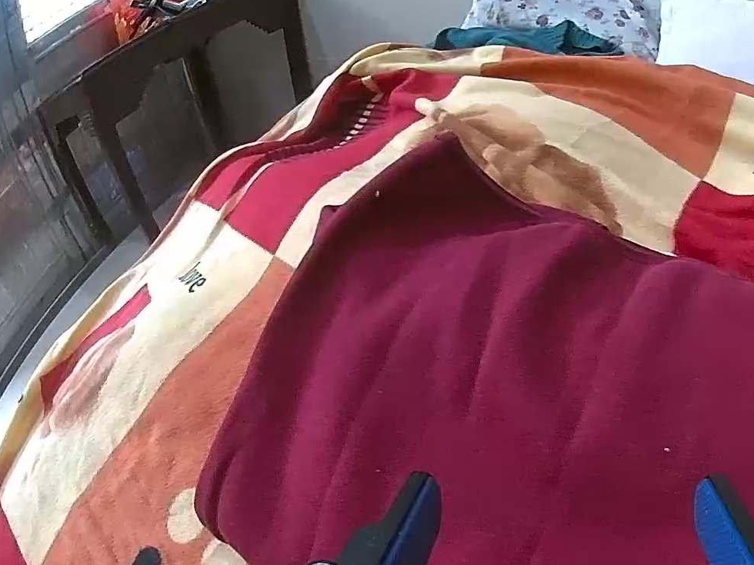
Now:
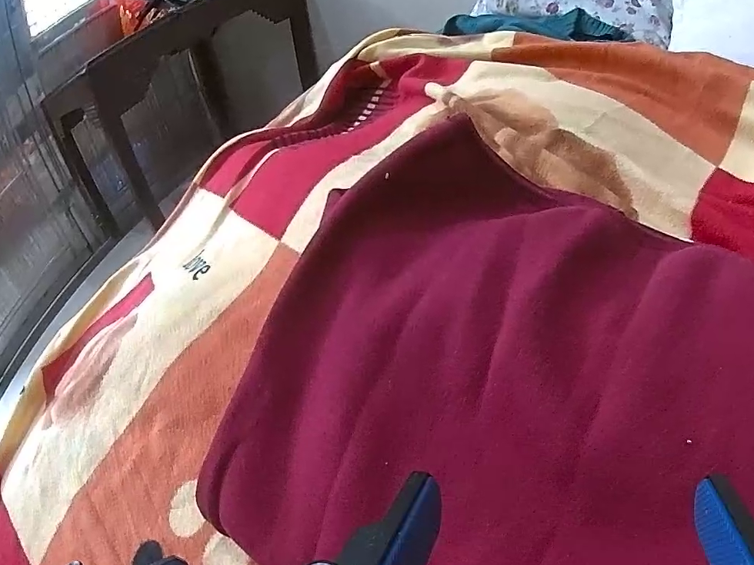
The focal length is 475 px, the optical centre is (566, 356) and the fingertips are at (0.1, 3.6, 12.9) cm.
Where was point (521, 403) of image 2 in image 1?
[508, 410]
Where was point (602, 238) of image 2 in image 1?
[586, 252]
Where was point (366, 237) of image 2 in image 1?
[359, 251]
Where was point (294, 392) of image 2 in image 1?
[289, 400]
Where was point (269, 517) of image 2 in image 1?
[266, 521]
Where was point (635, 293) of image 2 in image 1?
[619, 303]
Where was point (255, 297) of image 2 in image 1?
[250, 310]
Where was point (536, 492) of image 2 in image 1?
[525, 494]
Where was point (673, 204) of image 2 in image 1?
[657, 217]
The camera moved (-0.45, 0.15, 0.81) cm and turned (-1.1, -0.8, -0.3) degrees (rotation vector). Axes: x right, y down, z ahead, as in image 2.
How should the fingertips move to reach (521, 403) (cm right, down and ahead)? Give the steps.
Match in image 1: (508, 410)
Lens distortion: small
With the camera's turn undone = (508, 410) rotated by (1.1, 0.8, 0.3) degrees = (515, 400)
Shift in x = 515 − 521 = -6 px, too small to triangulate
Depth ≈ 19.4 cm
Right of the camera = (x − centre x) × depth ÷ focal length = (521 − 566) × 19.4 ÷ 475 = -1.8 cm
Down from the camera = (y − centre y) × depth ÷ focal length = (403 − 356) × 19.4 ÷ 475 = 1.9 cm
Offset = (right, down, depth) − fingertips = (-1.8, 1.9, 19.4) − (0.1, 3.6, 12.9) = (-1.9, -1.7, 6.5) cm
Between the fingers? no
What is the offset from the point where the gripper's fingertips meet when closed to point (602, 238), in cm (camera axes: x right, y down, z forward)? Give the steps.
Match in image 1: (586, 252)
Lens distortion: small
With the camera's turn undone = (586, 252) rotated by (1.1, 0.8, 0.3) degrees = (593, 242)
Shift in x = 593 − 602 = -9 px, too small to triangulate
Depth ≈ 22.9 cm
Right of the camera = (x − centre x) × depth ÷ focal length = (602 − 566) × 22.9 ÷ 475 = 1.7 cm
Down from the camera = (y − centre y) × depth ÷ focal length = (238 − 356) × 22.9 ÷ 475 = -5.7 cm
Offset = (right, down, depth) − fingertips = (1.7, -5.7, 22.9) − (0.1, 3.6, 12.9) = (1.6, -9.3, 10.0) cm
Between the fingers? no
